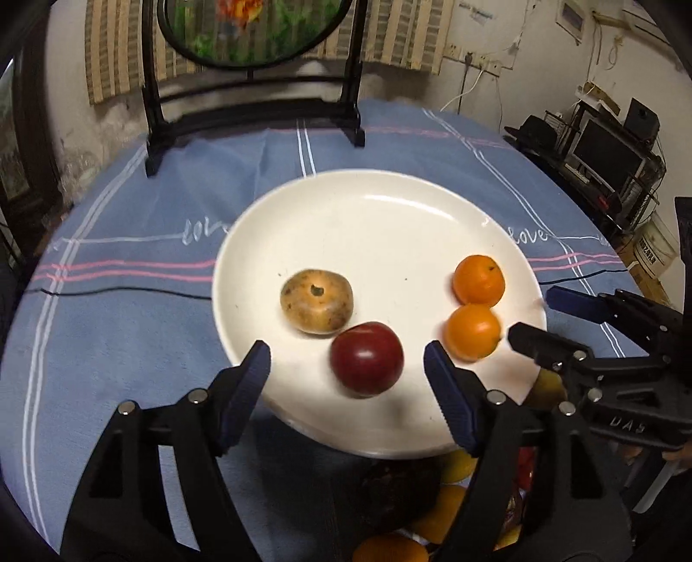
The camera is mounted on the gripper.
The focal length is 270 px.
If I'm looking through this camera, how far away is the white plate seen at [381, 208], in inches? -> around 10.1 in
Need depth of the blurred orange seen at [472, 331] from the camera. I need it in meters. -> around 0.148 m
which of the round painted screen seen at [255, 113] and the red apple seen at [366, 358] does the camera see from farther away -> the round painted screen
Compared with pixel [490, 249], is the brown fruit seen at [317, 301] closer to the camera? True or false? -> true
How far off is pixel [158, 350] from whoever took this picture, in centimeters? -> around 14.9 cm
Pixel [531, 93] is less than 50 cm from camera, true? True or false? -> false
